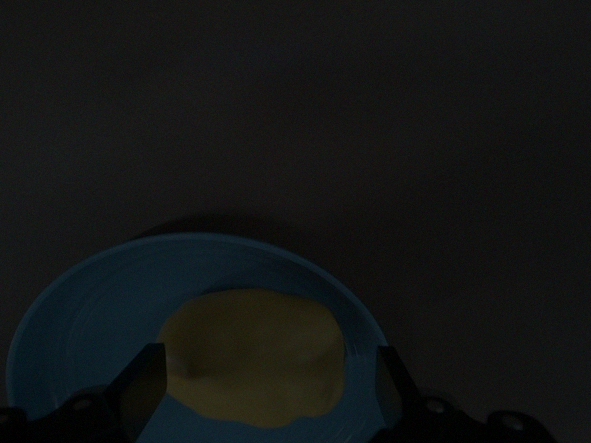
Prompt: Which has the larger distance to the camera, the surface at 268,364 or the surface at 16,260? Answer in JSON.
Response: {"estimate": "surface at 16,260"}

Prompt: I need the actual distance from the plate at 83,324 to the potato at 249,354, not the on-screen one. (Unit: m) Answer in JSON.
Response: {"estimate_m": 0.099}

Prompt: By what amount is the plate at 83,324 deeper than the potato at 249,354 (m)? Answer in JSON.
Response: {"estimate_m": 0.035}

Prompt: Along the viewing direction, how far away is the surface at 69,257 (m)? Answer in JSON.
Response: {"estimate_m": 0.188}

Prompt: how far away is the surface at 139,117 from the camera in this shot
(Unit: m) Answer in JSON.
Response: {"estimate_m": 0.169}

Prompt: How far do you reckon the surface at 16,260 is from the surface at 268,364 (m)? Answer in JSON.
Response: {"estimate_m": 0.147}

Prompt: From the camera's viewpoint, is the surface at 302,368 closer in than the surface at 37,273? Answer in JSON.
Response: {"estimate": true}

